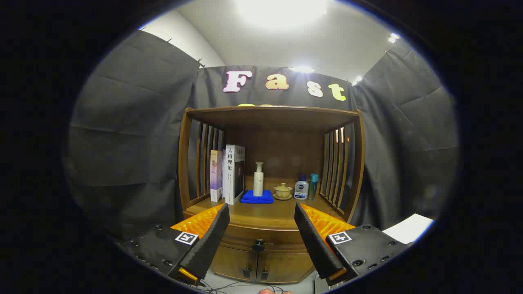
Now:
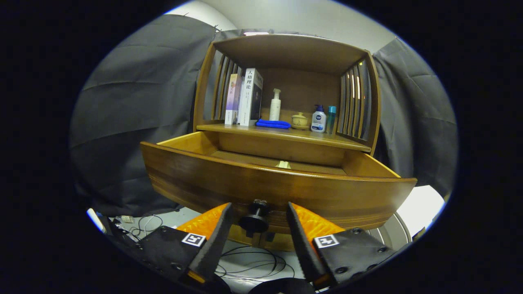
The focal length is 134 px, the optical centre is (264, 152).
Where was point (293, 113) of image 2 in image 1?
[276, 182]
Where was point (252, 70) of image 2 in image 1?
[232, 147]
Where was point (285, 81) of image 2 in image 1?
[268, 143]
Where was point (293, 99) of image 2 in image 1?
[276, 162]
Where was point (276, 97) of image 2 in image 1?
[258, 170]
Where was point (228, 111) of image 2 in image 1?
[212, 190]
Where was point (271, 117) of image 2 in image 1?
[255, 190]
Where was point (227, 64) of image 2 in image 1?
[207, 132]
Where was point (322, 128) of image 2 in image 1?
[304, 196]
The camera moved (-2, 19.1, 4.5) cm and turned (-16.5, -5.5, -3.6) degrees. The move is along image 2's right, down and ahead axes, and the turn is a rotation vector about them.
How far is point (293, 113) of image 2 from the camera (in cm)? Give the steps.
In image 1: (276, 182)
Lens distortion: too large to triangulate
Depth by eye: about 63.0 cm
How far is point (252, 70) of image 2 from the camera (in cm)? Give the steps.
In image 1: (232, 147)
Lens distortion: too large to triangulate
Depth by eye: about 41.8 cm
